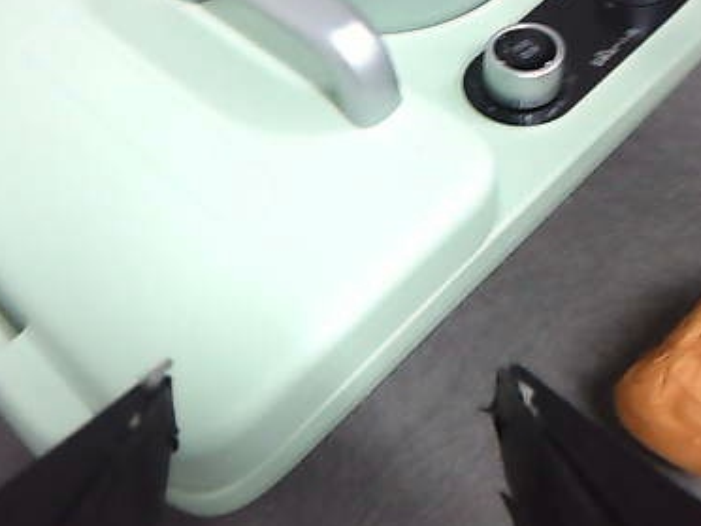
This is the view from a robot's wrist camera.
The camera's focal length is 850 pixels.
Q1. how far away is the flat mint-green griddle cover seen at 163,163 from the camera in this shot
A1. It's roughly 12.8 inches from the lens.

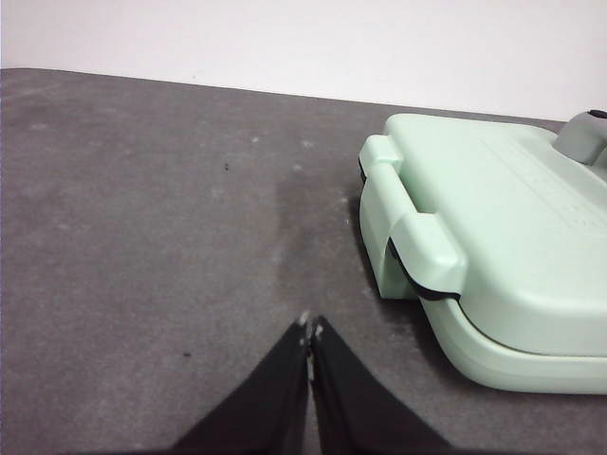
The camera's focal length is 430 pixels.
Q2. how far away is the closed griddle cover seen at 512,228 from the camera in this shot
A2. It's roughly 9.4 inches from the lens.

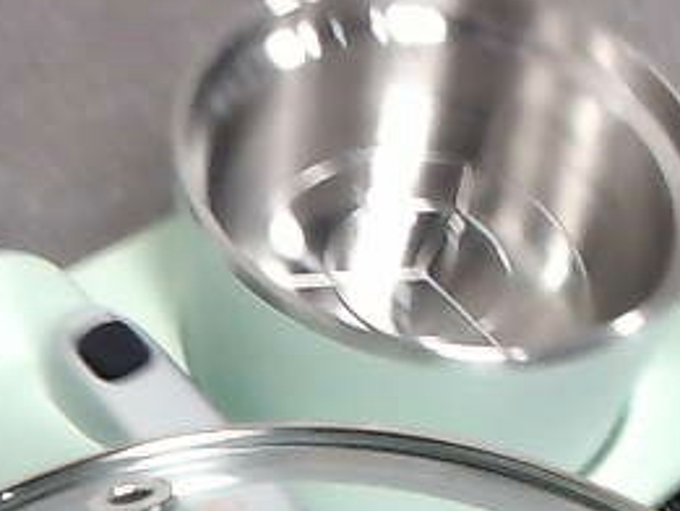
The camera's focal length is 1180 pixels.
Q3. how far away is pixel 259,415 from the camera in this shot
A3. It's roughly 13.8 inches from the lens.

